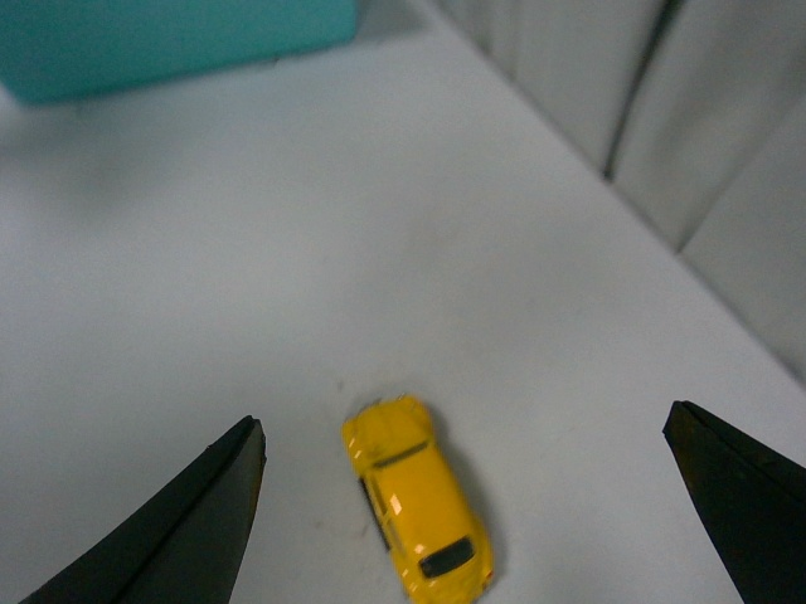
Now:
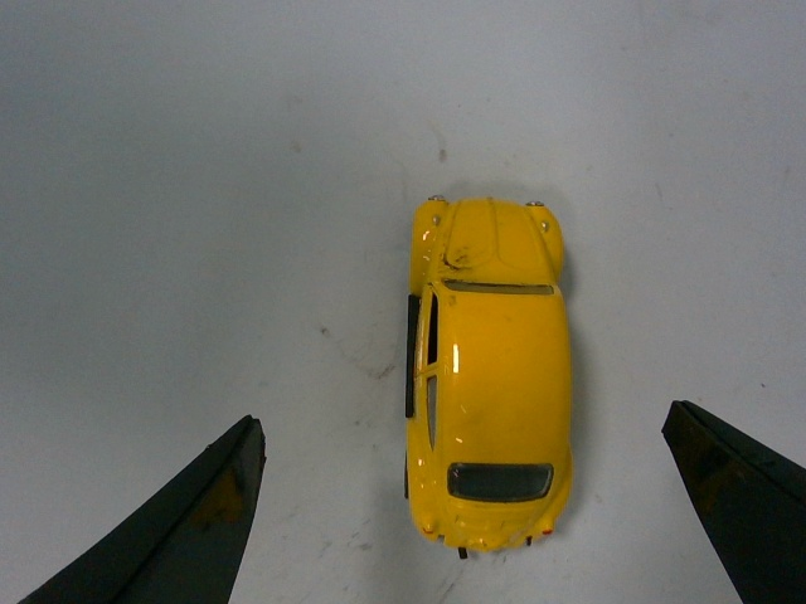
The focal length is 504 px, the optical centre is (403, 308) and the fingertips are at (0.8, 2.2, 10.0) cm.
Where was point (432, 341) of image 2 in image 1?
[380, 501]
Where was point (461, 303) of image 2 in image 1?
[386, 472]
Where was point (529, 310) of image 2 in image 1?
[421, 459]
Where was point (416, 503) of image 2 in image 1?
[414, 597]
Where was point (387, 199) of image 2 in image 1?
[320, 428]
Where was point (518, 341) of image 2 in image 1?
[422, 479]
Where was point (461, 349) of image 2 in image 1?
[397, 496]
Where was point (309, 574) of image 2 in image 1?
out of view
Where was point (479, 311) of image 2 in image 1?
[397, 472]
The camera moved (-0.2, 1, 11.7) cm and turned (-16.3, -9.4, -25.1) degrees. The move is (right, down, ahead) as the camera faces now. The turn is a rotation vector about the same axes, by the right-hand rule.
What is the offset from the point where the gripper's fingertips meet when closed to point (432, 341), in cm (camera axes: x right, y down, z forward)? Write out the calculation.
In image 1: (380, 501)
Lens distortion: small, but there's too little parallax to triangulate reliably
Depth ≈ 13.2 cm
Right of the camera = (x − centre x) × depth ÷ focal length = (432 − 403) × 13.2 ÷ 504 = 0.8 cm
Down from the camera = (y − centre y) × depth ÷ focal length = (341 − 308) × 13.2 ÷ 504 = 0.9 cm
Offset = (right, down, depth) − fingertips = (0.8, 0.9, 13.2) − (0.8, 2.2, 10.0) = (0.0, -1.3, 3.2) cm
Between the fingers? no
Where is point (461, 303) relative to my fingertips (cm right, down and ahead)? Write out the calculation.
In image 1: (386, 472)
Lens distortion: small, but there's too little parallax to triangulate reliably
Depth ≈ 12.4 cm
Right of the camera = (x − centre x) × depth ÷ focal length = (461 − 403) × 12.4 ÷ 504 = 1.4 cm
Down from the camera = (y − centre y) × depth ÷ focal length = (303 − 308) × 12.4 ÷ 504 = -0.1 cm
Offset = (right, down, depth) − fingertips = (1.4, -0.1, 12.4) − (0.8, 2.2, 10.0) = (0.6, -2.3, 2.4) cm
Between the fingers? no
